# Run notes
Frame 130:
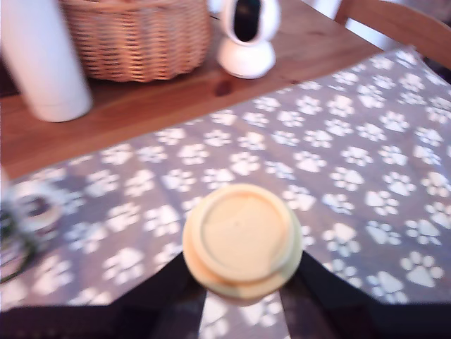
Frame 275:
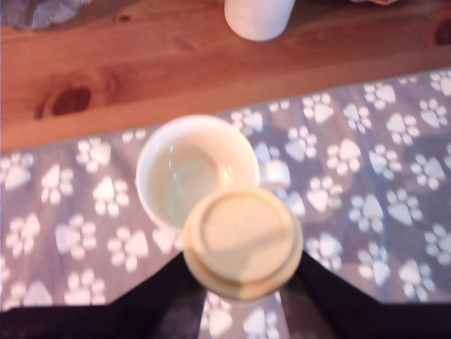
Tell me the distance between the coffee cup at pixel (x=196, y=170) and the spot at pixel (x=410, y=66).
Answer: approximately 9.9 inches
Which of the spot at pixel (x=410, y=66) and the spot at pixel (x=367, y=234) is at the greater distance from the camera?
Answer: the spot at pixel (x=410, y=66)
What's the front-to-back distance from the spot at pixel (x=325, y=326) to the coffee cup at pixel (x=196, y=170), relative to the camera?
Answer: approximately 8.2 inches
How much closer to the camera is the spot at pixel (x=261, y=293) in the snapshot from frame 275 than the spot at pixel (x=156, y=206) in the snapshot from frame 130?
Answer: 8.6 inches
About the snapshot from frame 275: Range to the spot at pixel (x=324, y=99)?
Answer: approximately 12.5 inches
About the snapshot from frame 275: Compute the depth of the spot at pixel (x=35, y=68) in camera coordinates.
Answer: approximately 12.2 inches
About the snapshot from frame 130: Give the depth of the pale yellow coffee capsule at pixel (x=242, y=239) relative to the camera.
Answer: approximately 3.3 inches
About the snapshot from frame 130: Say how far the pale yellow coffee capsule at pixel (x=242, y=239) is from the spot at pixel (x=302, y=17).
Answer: approximately 25.9 inches
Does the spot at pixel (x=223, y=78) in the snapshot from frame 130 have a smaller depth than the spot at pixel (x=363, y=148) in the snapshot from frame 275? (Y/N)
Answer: N
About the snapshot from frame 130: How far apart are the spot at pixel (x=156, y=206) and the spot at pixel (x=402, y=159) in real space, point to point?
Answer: approximately 10.7 inches
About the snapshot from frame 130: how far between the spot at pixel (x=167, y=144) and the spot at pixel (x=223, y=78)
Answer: approximately 6.7 inches
